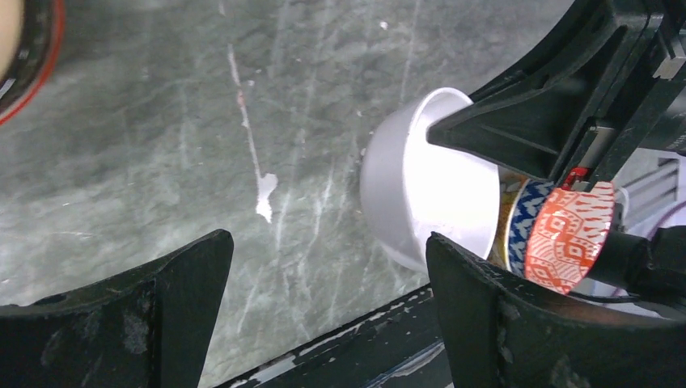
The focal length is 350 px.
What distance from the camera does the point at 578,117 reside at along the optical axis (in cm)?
17.5

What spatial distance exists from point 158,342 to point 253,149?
0.153 m

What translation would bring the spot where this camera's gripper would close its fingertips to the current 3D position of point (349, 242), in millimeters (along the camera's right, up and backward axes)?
(12, -19, -125)

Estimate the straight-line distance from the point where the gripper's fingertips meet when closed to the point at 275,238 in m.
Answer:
0.103

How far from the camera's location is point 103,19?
0.178 metres

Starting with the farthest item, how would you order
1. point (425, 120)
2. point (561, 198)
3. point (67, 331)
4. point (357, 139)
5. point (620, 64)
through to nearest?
1. point (561, 198)
2. point (357, 139)
3. point (425, 120)
4. point (620, 64)
5. point (67, 331)

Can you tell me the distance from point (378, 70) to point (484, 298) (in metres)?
0.212

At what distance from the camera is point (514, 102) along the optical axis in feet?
0.617

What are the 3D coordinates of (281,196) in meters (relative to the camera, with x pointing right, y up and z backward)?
(-0.041, 0.000, -0.241)

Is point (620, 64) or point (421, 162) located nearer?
point (620, 64)

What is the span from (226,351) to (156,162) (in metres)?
0.135

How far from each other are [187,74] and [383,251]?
0.193 meters

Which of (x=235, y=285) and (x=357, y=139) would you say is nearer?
(x=235, y=285)

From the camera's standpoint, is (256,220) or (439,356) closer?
(256,220)

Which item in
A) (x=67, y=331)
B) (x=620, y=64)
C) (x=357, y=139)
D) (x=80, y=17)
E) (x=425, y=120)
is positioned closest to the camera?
(x=67, y=331)

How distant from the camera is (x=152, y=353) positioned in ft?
0.286

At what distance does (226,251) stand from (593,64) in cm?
18.5

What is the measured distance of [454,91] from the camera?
0.203 m

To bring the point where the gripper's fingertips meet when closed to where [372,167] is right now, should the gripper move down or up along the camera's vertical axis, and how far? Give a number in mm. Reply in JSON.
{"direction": "up", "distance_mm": 32}

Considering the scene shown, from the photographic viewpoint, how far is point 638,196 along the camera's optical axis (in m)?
0.510

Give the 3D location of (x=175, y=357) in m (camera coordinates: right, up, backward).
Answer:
(-0.048, -0.046, -0.099)

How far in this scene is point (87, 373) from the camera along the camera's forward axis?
2.59 inches

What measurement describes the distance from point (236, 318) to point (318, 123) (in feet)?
0.481

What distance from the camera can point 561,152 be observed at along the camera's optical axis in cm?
19.2

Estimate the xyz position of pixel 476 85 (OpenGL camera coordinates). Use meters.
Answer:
(0.121, 0.100, -0.314)

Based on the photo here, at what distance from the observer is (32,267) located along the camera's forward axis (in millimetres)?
180

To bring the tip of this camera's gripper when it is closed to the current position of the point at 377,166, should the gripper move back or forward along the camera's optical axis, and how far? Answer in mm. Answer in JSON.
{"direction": "forward", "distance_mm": 30}
